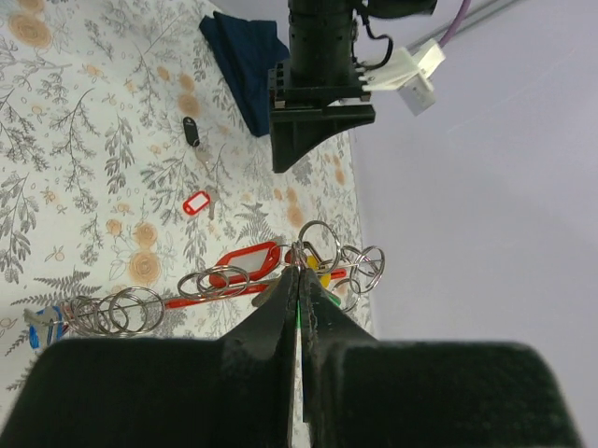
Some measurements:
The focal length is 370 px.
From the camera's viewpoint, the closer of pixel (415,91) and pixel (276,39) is pixel (415,91).
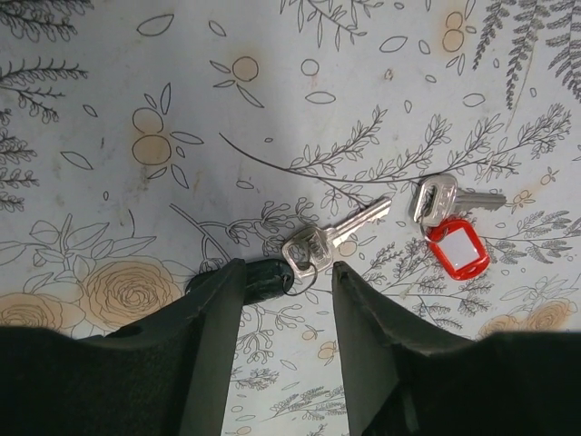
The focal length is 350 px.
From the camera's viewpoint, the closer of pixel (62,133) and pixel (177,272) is pixel (62,133).
